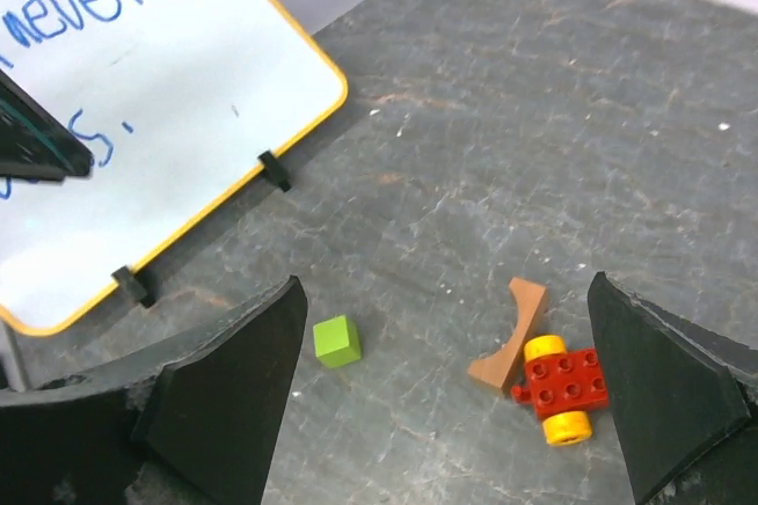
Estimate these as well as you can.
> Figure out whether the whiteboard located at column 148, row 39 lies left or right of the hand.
Left, as far as I can tell.
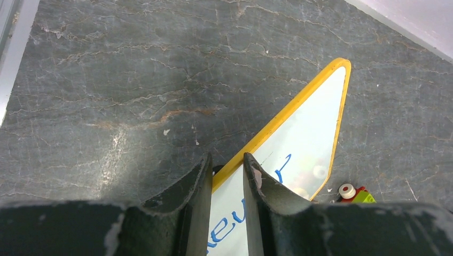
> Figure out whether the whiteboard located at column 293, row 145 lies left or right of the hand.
Right, as far as I can tell.
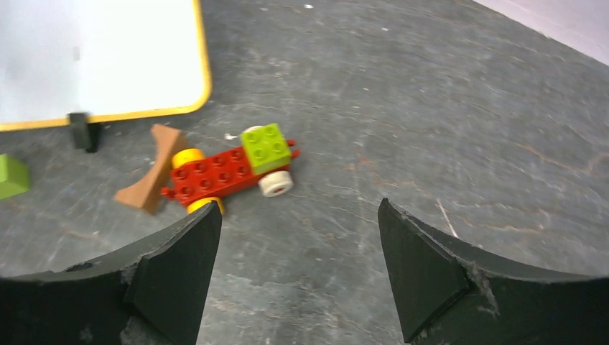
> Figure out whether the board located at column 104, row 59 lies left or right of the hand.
Left, as far as I can tell.
